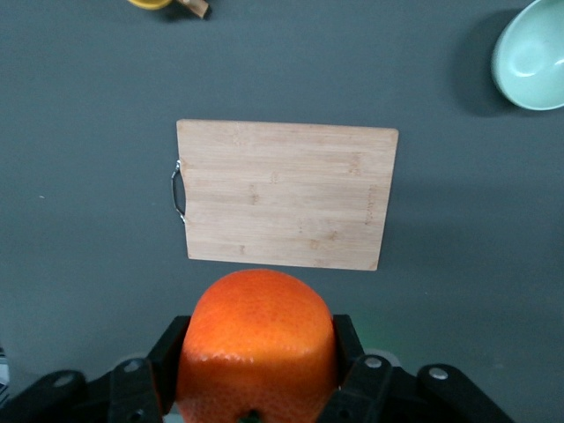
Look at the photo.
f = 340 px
Identify the one closer to the camera: the orange at (255, 339) or point (324, 146). the orange at (255, 339)
Using depth, how far is the orange at (255, 339) from point (26, 40)? A rough figure will do. Spell it out. sixty centimetres
depth of point (404, 67)
A rough figure will do. Spell it out. forty-eight centimetres
Which one is closer to the lens, point (539, 224) or point (489, 50), in this image? point (489, 50)
In the actual world, point (539, 224) is how far from point (420, 134)? A rough figure will do. Spell it out. twenty-five centimetres
